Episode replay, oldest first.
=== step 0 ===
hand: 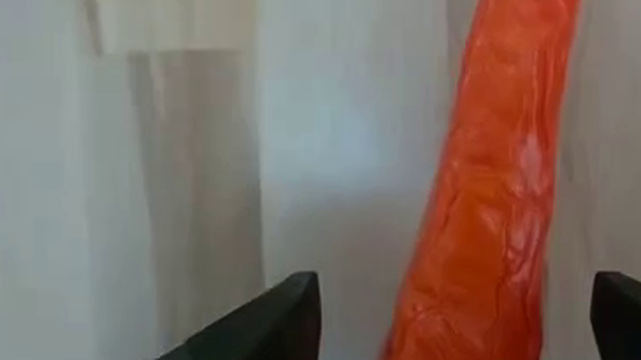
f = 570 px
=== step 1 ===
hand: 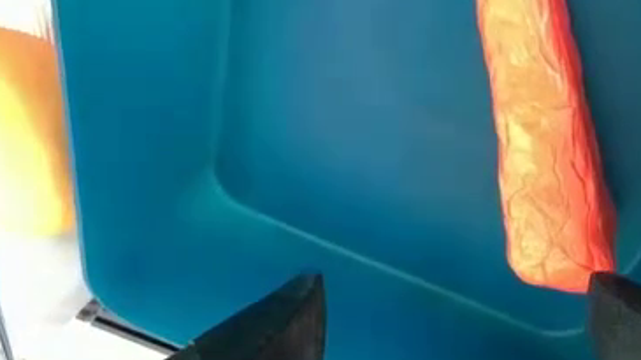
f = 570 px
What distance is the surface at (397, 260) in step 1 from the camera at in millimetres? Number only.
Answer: 237
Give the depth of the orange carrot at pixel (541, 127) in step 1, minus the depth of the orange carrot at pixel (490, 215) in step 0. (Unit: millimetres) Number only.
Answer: 60
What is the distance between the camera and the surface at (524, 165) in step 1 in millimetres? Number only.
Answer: 157
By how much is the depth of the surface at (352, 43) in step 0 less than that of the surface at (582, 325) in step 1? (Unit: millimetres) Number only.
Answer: 88
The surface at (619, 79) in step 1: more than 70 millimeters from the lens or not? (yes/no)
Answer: Yes
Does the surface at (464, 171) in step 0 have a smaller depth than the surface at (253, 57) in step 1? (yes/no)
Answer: Yes
